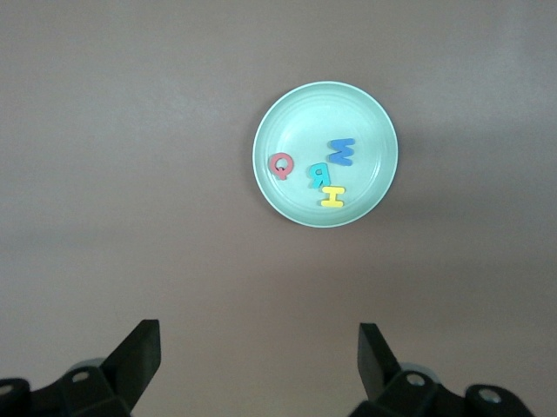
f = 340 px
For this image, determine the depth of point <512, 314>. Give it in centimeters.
54.8 cm

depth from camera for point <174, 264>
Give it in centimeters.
52.8 cm

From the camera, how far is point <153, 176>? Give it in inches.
19.5 in

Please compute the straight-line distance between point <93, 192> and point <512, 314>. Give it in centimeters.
69.0 cm

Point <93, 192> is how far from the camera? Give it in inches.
19.7 in

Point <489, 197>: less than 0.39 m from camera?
no

